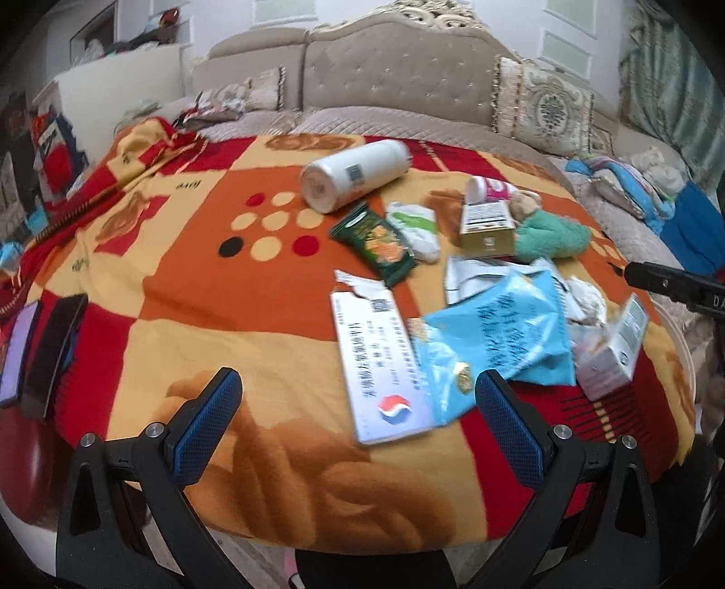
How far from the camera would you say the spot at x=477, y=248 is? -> 23.3 centimetres
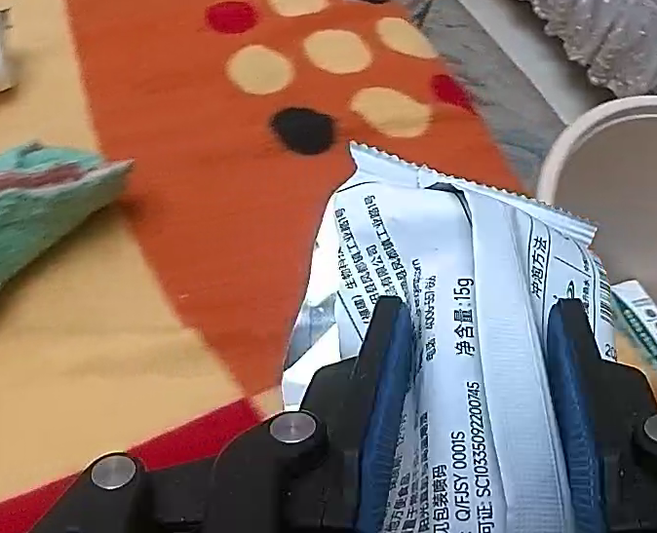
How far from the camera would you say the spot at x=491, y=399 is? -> 9.7 centimetres
